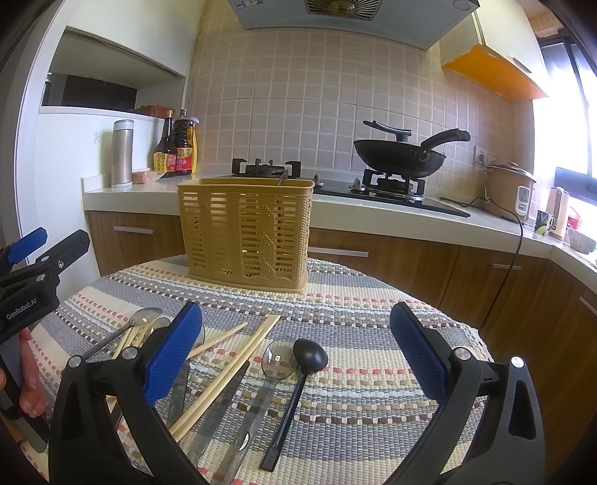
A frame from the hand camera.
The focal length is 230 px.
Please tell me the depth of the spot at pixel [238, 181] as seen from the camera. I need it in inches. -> approximately 13.1 in
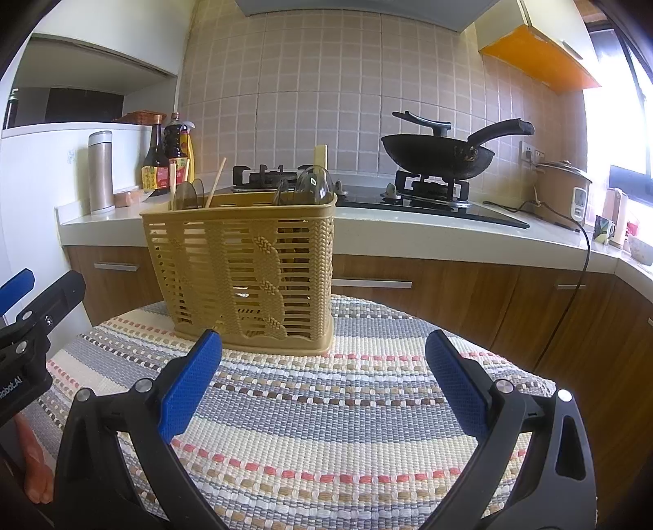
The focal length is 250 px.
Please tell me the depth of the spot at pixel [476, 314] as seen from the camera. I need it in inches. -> approximately 15.6 in
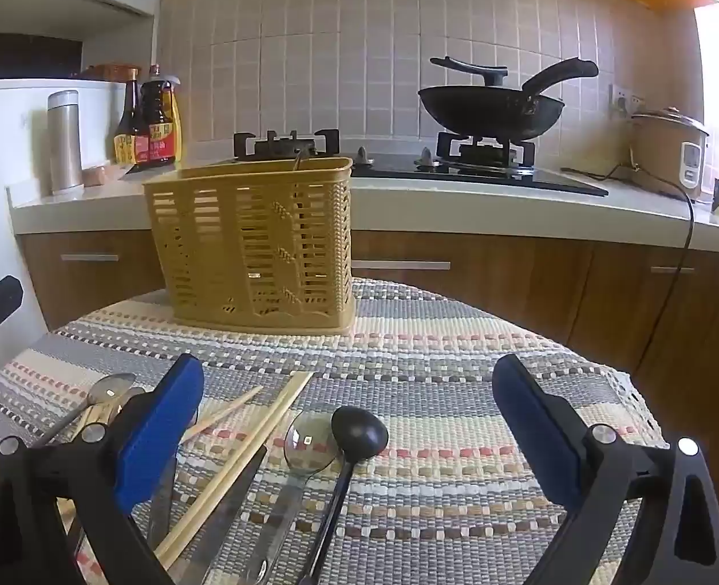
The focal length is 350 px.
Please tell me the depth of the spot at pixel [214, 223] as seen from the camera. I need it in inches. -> approximately 10.6 in
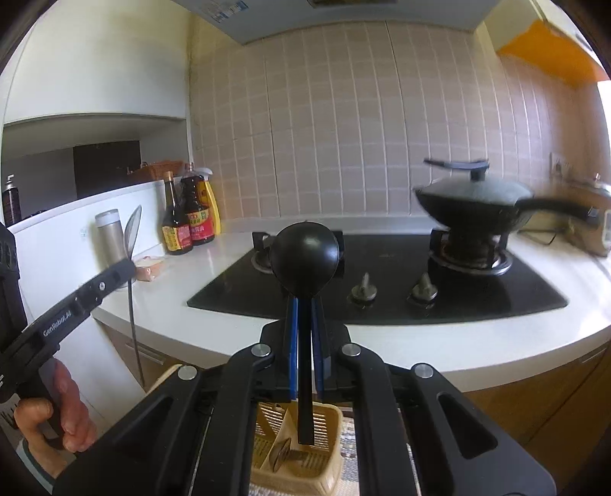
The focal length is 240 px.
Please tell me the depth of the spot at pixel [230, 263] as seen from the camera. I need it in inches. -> approximately 23.0 in
